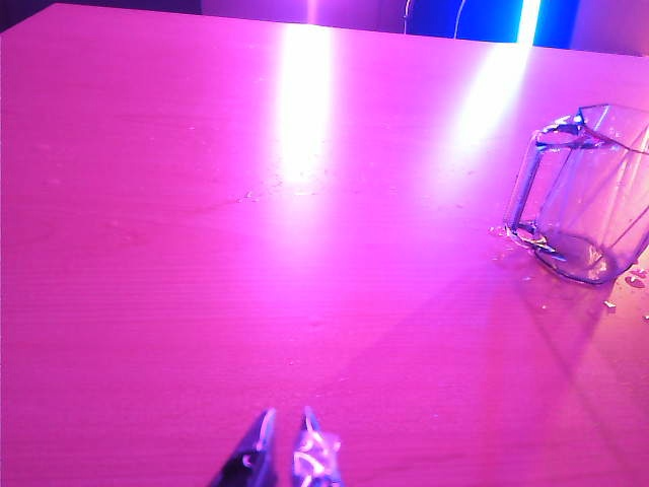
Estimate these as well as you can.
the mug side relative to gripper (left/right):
right
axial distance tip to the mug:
20.9 centimetres
